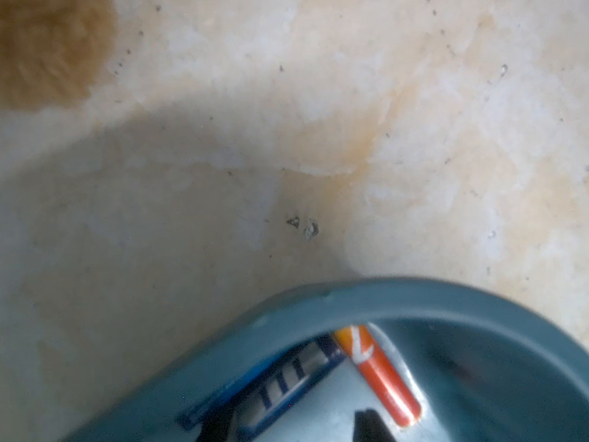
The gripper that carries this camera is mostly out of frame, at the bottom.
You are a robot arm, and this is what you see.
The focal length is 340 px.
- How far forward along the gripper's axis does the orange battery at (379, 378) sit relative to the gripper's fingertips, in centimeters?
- 1.6cm
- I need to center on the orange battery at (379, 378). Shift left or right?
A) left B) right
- B)
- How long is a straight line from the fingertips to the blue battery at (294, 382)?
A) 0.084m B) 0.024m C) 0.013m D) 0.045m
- C)
